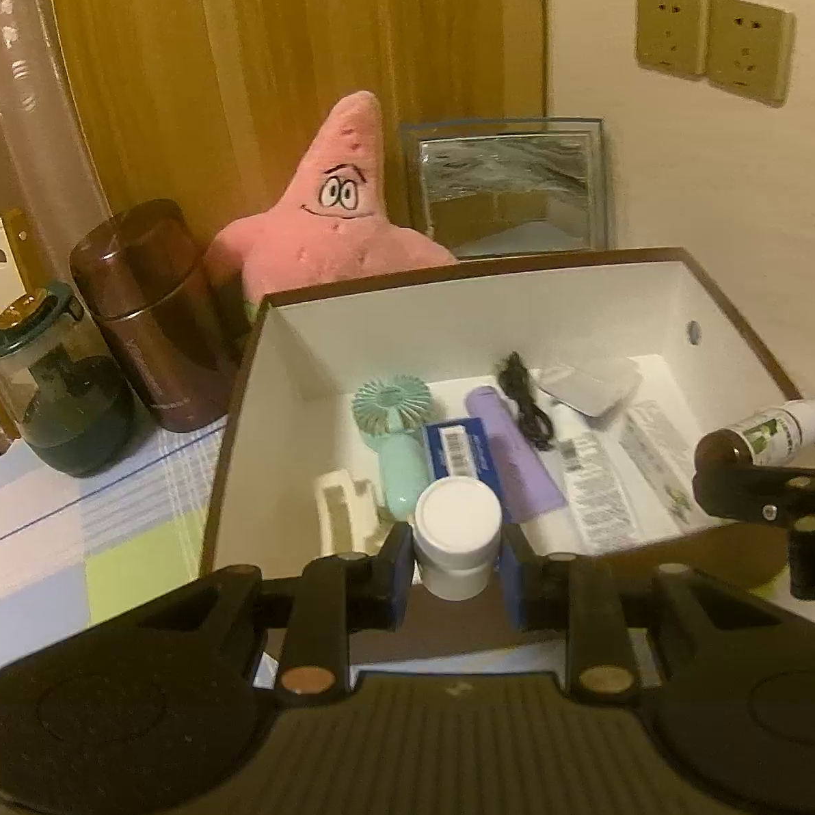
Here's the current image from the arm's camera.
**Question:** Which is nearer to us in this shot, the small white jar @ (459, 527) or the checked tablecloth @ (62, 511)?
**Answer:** the small white jar

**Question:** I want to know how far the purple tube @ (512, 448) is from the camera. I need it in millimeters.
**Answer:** around 371 millimeters

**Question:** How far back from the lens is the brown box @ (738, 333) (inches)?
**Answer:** around 12 inches

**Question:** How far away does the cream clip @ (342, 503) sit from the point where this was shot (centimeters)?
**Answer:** around 34 centimeters

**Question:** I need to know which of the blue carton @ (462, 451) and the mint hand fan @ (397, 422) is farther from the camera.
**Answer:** the mint hand fan

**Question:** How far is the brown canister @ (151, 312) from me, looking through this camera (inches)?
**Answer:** around 14 inches

